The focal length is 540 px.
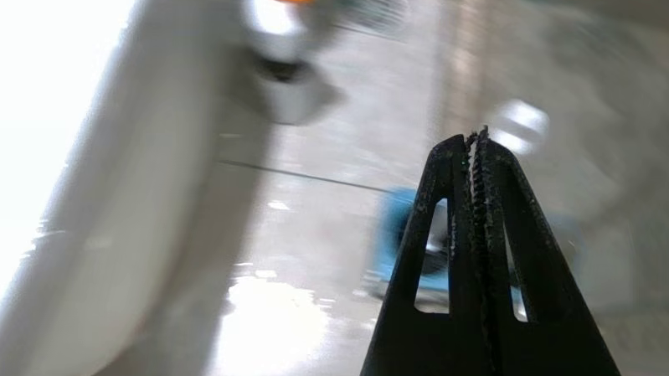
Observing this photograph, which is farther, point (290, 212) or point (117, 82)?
point (290, 212)

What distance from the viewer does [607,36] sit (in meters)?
0.824

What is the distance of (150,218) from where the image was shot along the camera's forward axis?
2.087 feet

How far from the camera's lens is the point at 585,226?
72.3 cm

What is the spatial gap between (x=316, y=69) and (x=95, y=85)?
1.586ft

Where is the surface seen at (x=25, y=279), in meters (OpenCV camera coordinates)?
(-0.166, 0.050, 0.321)

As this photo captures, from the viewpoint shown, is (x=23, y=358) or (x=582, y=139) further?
(x=582, y=139)

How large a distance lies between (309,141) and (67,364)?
379 millimetres

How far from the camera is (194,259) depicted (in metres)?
0.713

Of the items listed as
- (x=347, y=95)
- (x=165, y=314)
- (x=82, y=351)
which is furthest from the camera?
(x=347, y=95)

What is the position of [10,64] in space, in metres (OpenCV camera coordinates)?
(-0.184, -0.071, 0.337)

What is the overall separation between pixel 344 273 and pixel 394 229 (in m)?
0.167

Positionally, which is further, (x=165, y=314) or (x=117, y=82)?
(x=165, y=314)

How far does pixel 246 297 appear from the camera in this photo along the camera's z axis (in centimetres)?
70.1

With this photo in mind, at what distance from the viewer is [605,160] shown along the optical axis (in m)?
0.754

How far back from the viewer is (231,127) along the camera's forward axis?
0.764m

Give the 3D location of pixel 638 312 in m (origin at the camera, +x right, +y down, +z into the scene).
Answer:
(0.414, 0.171, 0.688)

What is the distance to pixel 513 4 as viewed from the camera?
32.86 inches

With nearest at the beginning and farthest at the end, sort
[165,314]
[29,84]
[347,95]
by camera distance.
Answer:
1. [29,84]
2. [165,314]
3. [347,95]

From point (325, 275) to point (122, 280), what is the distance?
23.3 cm

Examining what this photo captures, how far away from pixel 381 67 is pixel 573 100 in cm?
29.7

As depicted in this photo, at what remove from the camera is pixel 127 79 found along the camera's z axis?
0.366m

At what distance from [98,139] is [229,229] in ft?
1.242
